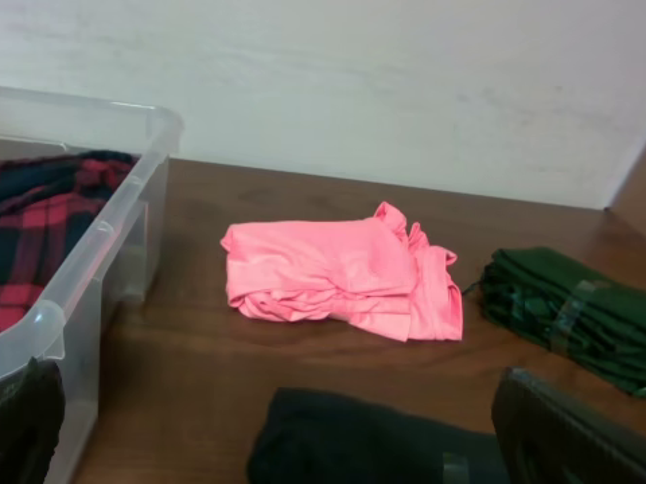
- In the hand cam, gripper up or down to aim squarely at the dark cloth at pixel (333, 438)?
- Down.
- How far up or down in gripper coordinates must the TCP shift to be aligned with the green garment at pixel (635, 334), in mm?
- Down: 131 mm.
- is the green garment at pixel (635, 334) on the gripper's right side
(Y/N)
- Y.
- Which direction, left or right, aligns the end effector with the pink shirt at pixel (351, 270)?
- Right.
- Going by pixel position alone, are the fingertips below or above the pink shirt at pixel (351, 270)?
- Below.
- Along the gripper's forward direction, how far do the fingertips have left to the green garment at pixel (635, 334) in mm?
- 200 mm.
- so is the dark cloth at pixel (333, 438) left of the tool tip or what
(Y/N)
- N.
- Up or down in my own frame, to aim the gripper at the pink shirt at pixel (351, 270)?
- Down.
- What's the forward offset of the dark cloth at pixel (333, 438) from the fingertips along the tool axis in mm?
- 108 mm.
